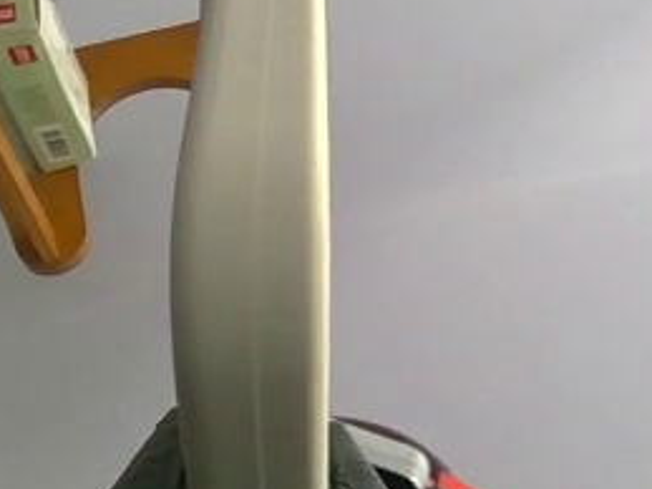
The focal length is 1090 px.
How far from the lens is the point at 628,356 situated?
78.3 centimetres

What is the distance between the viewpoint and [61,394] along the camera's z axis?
2.584ft

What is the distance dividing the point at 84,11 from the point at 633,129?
44.1cm

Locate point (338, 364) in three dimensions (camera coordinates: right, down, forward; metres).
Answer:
(0.008, 0.087, 0.786)

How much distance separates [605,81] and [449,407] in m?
0.280

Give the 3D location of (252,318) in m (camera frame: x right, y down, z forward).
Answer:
(-0.006, 0.006, 0.088)

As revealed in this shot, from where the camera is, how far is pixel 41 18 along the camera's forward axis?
1.751ft

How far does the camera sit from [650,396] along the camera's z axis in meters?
0.773

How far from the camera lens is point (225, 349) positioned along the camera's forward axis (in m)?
0.089

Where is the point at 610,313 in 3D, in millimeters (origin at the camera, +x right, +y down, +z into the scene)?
(204, 51, 793)

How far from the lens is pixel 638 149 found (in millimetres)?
831

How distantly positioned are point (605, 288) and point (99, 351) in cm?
37.3

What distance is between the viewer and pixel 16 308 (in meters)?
0.807

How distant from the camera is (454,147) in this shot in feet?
2.746

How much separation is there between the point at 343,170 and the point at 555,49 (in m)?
0.190

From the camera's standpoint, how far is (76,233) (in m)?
0.606
